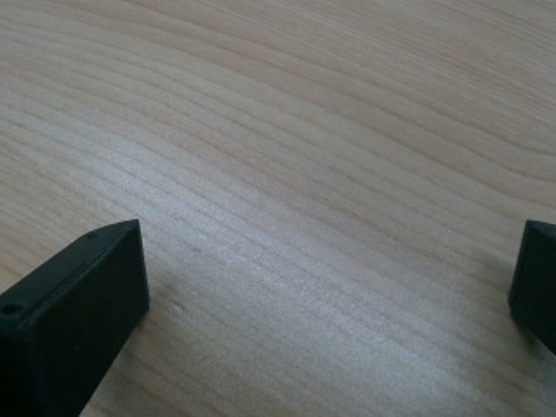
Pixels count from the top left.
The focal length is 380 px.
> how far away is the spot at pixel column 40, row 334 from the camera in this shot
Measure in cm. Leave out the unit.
5.5
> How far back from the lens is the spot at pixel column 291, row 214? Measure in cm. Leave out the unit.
10.8
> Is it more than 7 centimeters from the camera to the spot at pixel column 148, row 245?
yep
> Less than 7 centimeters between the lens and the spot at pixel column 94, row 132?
nope
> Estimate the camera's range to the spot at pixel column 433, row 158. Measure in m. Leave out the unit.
0.114
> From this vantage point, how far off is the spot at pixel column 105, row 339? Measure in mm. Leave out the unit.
70
